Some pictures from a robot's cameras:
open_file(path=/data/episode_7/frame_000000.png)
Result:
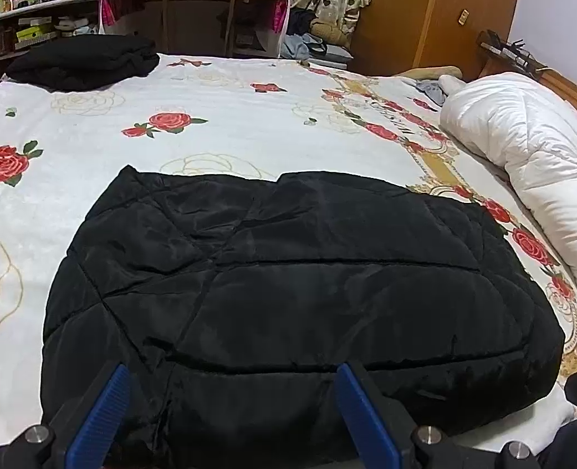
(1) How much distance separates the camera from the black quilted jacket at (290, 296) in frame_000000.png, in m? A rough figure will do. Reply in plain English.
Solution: Roughly 0.21 m.
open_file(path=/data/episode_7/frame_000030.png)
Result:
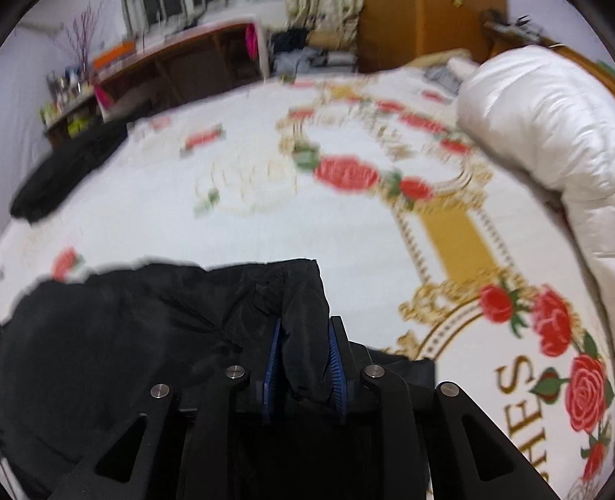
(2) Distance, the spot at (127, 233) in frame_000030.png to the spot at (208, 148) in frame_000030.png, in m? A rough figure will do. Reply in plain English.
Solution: Roughly 0.24 m.
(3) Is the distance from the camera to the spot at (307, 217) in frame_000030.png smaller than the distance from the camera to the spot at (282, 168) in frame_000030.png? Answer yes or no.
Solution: Yes.
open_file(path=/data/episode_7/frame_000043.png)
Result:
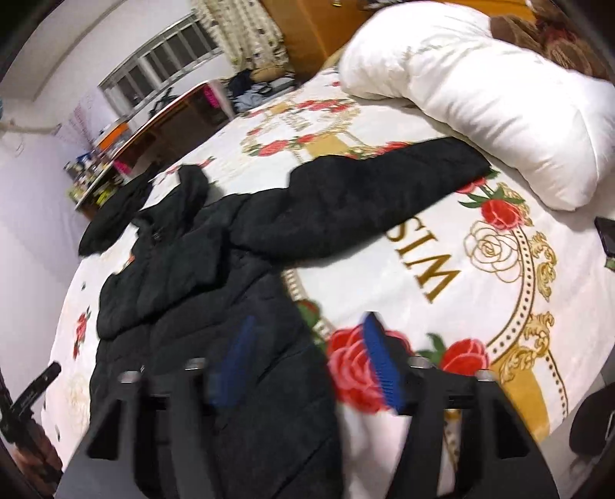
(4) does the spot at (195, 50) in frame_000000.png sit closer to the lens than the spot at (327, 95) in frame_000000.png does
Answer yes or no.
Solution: No.
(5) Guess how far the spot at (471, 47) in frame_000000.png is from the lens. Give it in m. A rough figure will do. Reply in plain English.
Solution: That's 1.35 m.
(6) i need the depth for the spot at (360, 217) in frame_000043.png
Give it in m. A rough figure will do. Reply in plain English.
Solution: It's 0.29 m away.
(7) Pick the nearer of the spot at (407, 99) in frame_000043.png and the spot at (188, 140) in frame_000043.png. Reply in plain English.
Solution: The spot at (407, 99) in frame_000043.png is closer to the camera.
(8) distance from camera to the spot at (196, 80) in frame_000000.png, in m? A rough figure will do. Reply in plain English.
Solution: The spot at (196, 80) in frame_000000.png sits about 0.88 m away.
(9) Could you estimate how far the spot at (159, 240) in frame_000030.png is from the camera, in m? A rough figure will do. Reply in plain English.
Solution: Estimated at 0.29 m.
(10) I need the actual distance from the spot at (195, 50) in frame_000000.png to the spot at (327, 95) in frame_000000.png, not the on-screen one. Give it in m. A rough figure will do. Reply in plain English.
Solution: Approximately 1.05 m.
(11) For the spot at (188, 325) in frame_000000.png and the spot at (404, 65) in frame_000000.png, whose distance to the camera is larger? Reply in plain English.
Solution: The spot at (404, 65) in frame_000000.png sits farther back.
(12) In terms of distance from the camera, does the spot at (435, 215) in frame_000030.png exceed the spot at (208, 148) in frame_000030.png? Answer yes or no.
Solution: No.
